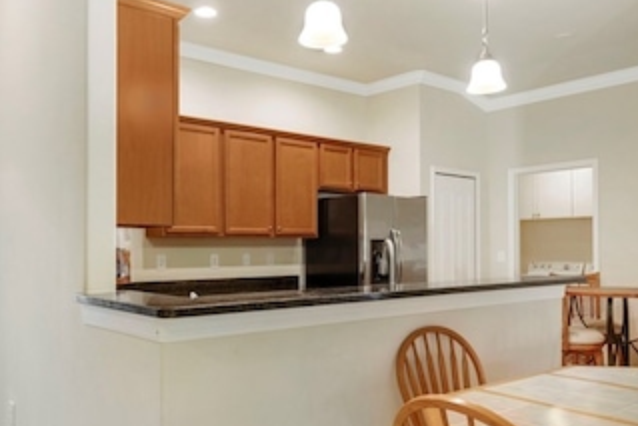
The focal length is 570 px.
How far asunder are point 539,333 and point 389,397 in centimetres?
114

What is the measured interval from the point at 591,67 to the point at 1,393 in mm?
5460

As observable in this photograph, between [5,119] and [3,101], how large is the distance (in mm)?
120

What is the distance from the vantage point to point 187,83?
4924 millimetres

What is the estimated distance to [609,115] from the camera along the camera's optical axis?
5.73m

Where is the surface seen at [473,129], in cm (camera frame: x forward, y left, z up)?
(635, -164, 89)

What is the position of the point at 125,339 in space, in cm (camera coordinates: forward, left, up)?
(181, 63, -41)

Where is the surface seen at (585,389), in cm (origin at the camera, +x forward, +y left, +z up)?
(203, -92, -62)

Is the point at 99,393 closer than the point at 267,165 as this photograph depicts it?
Yes

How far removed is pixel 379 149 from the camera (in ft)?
19.2

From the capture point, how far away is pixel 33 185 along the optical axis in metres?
2.61

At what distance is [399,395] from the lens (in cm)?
229

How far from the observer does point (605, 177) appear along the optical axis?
5711 millimetres

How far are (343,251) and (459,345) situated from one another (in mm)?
2692

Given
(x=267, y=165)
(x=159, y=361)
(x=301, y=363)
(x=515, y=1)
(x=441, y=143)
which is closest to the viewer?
(x=159, y=361)

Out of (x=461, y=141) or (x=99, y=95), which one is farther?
(x=461, y=141)

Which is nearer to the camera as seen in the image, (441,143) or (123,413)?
(123,413)

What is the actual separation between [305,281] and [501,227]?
7.56ft

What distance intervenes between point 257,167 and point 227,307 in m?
3.29

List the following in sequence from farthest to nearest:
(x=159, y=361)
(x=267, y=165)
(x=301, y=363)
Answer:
1. (x=267, y=165)
2. (x=301, y=363)
3. (x=159, y=361)

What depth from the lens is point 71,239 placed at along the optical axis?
2182mm

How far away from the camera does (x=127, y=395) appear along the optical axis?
1.79m

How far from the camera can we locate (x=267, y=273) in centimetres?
525
